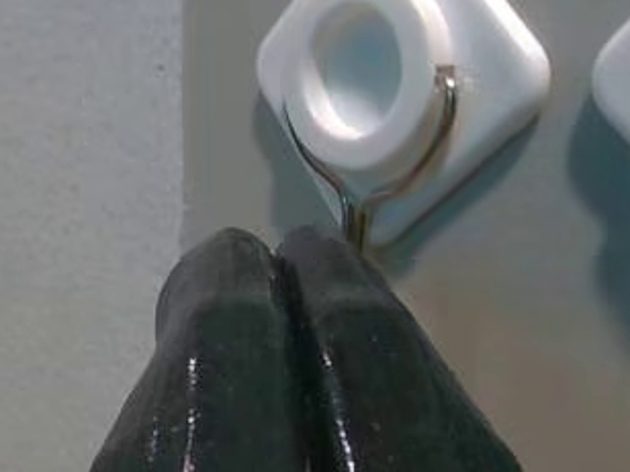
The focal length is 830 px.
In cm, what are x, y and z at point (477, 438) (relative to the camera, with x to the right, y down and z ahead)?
(1.3, 1.6, 6.8)

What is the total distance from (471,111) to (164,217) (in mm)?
84

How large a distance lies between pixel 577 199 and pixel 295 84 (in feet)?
0.155

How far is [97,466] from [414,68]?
2.91 inches

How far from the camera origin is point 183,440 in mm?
62

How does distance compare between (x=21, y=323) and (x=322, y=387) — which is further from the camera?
(x=21, y=323)

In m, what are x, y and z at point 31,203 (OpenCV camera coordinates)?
(-0.078, -0.009, 0.222)

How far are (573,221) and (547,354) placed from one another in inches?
0.73

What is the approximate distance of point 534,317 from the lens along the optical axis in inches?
4.67

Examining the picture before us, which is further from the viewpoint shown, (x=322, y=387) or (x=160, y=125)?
(x=160, y=125)

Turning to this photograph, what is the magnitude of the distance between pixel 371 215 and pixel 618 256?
0.125 ft

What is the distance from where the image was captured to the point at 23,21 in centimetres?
21.7

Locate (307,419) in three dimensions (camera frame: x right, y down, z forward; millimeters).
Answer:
(-1, 15, 69)

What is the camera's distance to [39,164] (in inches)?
8.57

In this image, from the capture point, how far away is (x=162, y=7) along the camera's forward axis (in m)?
0.174

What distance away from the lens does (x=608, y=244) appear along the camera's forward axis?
0.110 metres

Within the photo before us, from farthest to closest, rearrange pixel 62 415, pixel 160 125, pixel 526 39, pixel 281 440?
pixel 62 415 > pixel 160 125 > pixel 526 39 > pixel 281 440

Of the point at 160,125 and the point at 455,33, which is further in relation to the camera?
the point at 160,125

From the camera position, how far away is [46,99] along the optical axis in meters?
0.212

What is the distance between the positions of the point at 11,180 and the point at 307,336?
0.179 metres

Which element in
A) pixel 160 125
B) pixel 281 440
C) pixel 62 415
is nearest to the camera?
pixel 281 440

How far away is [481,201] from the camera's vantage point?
4.82 inches

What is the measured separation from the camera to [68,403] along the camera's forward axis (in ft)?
0.717
